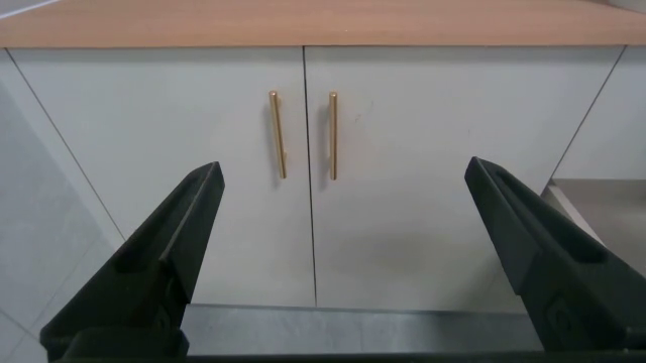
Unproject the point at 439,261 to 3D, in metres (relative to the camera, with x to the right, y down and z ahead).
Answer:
(0.240, 0.158, 0.675)

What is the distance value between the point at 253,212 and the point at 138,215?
0.677 ft

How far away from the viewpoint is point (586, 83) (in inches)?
16.29

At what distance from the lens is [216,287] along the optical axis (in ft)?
2.39

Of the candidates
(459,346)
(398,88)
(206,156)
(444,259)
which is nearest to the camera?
(398,88)

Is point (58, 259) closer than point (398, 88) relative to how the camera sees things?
No

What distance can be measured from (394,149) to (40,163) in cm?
52.1

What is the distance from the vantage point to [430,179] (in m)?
0.52

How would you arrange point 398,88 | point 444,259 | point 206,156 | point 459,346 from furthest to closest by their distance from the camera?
point 459,346 > point 444,259 > point 206,156 > point 398,88

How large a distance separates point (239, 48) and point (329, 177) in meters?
0.23

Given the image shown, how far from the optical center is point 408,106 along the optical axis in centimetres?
43.4

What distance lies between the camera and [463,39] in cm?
36.7

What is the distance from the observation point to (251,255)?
0.65 m

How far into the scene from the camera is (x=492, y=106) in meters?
0.44

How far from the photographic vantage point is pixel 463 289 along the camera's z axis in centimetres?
74.7

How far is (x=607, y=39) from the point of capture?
368 mm

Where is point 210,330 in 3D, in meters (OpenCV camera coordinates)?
(-0.288, 0.374, 0.840)

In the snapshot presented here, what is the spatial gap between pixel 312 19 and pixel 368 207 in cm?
31.1

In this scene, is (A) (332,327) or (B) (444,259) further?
(A) (332,327)

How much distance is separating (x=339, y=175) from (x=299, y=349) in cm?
52.3

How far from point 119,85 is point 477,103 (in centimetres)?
46.3

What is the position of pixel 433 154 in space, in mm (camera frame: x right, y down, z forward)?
(165, -45, 490)

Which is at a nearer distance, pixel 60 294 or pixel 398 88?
pixel 398 88
